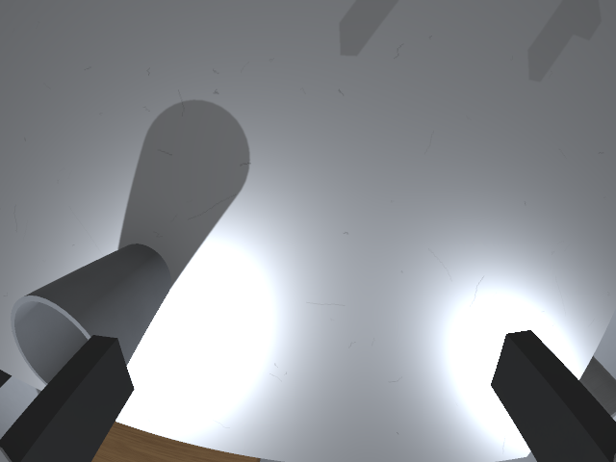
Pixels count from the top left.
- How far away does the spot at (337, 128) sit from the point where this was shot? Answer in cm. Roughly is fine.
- About 19 cm.
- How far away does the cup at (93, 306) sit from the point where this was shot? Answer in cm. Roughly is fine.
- About 14 cm.
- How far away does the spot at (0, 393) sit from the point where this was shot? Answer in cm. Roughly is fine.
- About 142 cm.
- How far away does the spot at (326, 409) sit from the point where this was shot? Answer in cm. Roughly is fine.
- About 26 cm.
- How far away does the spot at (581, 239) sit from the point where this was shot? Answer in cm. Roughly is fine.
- About 21 cm.
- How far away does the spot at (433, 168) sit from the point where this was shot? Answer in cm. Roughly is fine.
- About 20 cm.
